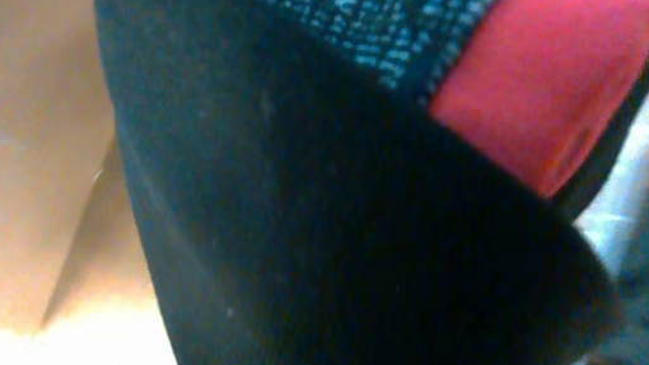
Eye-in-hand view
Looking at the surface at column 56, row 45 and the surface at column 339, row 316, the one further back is the surface at column 56, row 45.
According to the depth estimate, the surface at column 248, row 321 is 0.070 meters from the camera.
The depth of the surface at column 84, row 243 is 0.906 meters.
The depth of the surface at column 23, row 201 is 0.858 meters.
